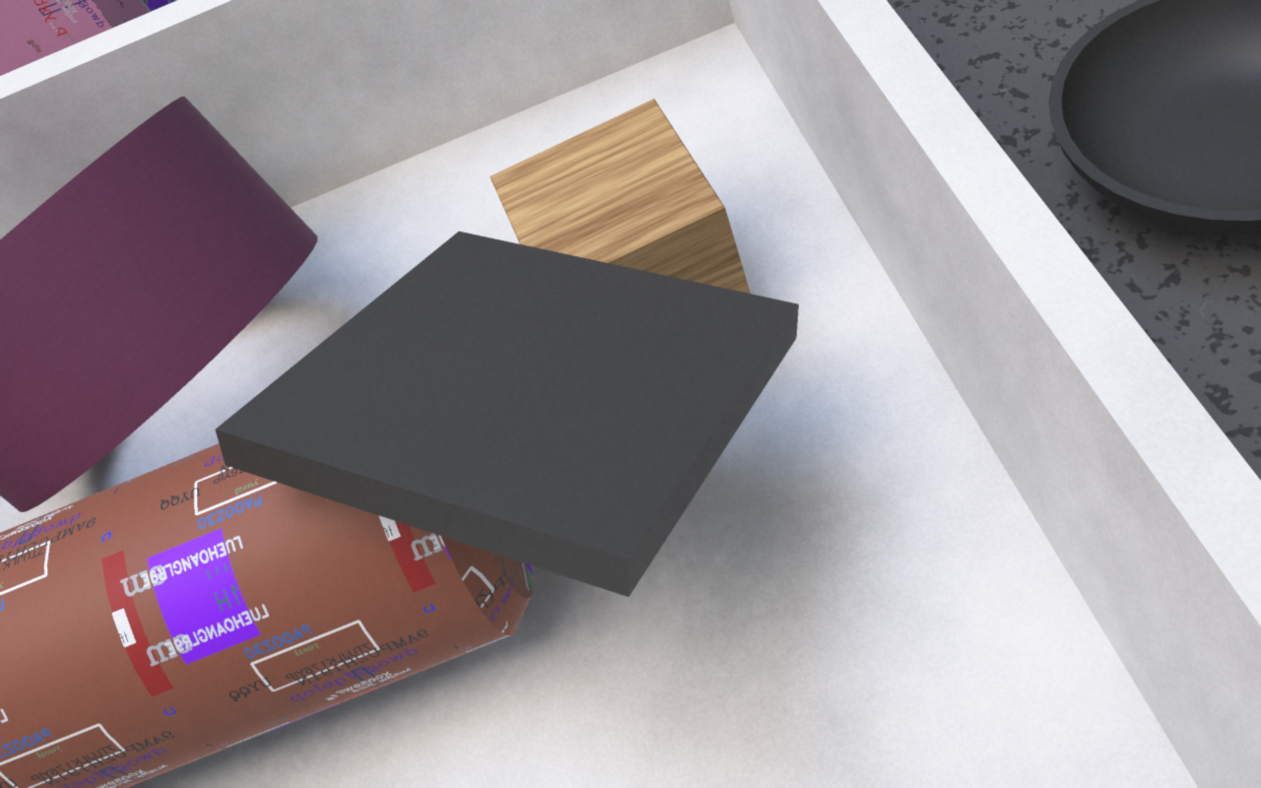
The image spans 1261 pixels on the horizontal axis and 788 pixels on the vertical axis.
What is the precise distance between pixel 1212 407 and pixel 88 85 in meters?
0.307

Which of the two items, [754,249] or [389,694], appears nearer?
[389,694]

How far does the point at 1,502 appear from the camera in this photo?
34.1 centimetres

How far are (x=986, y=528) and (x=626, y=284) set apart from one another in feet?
0.307

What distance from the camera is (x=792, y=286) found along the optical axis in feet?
1.009

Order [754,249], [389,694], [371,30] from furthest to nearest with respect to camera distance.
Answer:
[371,30], [754,249], [389,694]

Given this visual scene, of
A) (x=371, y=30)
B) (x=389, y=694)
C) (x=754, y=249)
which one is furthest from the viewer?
(x=371, y=30)

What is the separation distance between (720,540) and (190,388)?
174 mm

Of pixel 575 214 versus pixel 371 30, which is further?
pixel 371 30

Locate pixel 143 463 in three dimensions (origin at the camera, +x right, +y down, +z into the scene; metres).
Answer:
(-0.139, 0.020, 0.335)

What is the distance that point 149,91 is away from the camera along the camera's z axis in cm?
34.3

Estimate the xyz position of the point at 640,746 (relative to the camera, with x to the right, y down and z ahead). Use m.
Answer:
(0.002, 0.074, 0.246)

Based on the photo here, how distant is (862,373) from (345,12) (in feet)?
0.601

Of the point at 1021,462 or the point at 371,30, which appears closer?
the point at 1021,462

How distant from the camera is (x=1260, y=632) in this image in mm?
157

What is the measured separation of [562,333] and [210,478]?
7.7cm

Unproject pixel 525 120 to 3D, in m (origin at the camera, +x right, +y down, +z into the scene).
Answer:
(-0.034, -0.088, 0.379)

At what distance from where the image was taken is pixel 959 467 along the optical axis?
26.3 centimetres

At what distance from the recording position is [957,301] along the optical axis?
243 mm

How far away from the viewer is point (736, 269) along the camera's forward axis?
11.11 inches

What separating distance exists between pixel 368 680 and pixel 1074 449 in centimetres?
14.5

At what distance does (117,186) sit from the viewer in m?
0.261

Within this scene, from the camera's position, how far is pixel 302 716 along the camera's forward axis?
0.251 m
